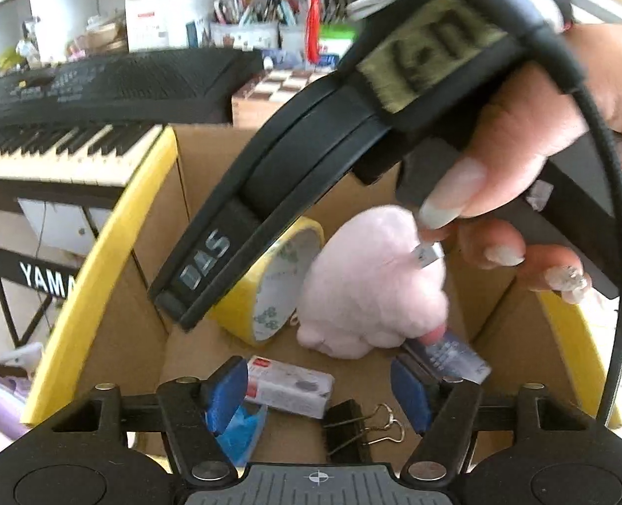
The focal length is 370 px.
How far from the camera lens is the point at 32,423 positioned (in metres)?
0.10

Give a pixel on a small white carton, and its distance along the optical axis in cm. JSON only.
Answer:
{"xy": [289, 385], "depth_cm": 21.2}

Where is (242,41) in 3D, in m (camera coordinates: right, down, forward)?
(-0.141, -0.430, 0.655)

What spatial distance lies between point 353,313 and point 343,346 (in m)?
0.04

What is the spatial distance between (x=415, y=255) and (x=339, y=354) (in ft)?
0.29

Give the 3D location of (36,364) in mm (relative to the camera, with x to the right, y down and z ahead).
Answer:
(-813, 313, 829)

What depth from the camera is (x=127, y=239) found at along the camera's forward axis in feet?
0.63

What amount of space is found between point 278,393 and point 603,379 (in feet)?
0.59

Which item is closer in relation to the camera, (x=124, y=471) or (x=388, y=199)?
(x=124, y=471)

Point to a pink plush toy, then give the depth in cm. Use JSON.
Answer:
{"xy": [369, 278], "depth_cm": 19.2}

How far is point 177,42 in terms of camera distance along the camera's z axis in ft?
2.07

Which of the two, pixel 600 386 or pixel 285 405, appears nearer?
pixel 600 386

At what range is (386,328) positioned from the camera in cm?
20.2

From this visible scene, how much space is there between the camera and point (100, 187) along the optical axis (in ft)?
1.29

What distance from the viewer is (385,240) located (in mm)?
191

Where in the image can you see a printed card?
(447, 360)

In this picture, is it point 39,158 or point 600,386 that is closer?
point 600,386

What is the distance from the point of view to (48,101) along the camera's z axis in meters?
0.51

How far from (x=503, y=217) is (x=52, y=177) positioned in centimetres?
51.2

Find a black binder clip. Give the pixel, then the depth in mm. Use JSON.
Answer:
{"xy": [348, 432], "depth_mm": 207}

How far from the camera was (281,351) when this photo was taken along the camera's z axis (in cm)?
25.8
